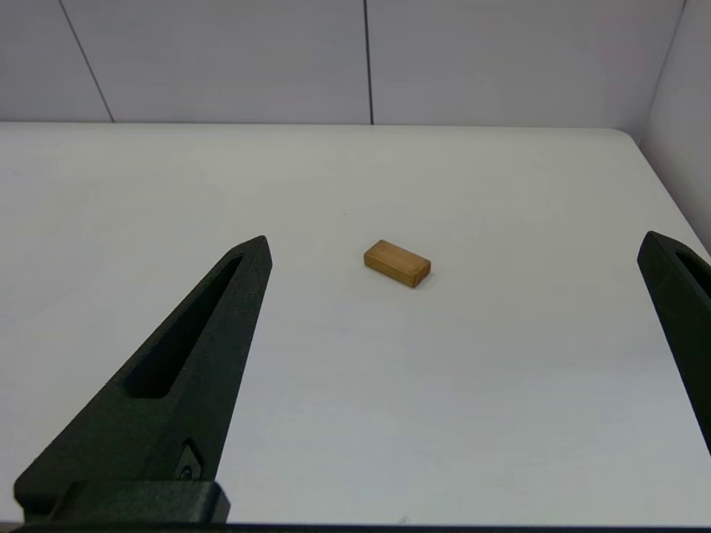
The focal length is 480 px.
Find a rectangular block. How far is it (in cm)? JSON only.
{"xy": [397, 262], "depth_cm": 44.2}
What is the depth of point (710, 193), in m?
0.523
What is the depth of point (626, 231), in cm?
50.7
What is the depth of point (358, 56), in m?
0.637
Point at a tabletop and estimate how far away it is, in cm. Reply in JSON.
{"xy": [83, 223], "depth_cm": 53.1}
